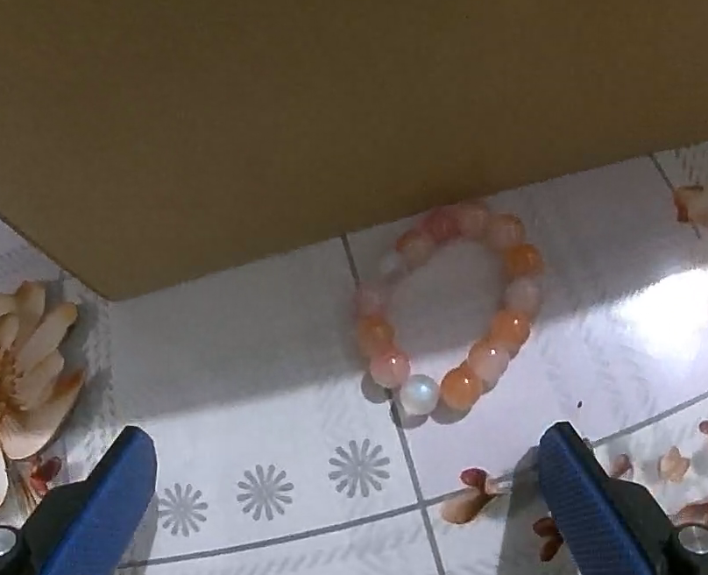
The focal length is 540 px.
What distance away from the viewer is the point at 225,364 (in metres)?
0.144

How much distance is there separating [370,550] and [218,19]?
116 mm

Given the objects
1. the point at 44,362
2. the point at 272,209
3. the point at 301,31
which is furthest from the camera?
the point at 44,362

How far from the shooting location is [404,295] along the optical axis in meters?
0.142

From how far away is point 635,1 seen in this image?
0.087 meters

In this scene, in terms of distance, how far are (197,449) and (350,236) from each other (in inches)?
2.88

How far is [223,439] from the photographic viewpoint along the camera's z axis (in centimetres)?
13.5

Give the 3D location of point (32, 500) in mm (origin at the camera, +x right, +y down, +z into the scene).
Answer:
(-99, 66, 135)

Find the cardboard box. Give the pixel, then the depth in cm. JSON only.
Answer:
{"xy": [398, 23], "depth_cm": 8.7}

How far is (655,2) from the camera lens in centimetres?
8.7

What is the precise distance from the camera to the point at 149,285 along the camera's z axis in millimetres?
154

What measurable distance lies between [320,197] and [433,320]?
0.140 feet

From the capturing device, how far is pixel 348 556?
11.7 centimetres

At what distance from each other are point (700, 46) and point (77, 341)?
0.647 feet

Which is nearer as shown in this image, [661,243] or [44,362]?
[661,243]

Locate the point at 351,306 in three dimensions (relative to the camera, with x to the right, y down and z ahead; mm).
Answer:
(-1, 5, 145)

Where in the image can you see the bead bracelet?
[455, 308]

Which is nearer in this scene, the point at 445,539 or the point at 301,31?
the point at 301,31

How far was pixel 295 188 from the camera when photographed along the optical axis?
0.127 meters
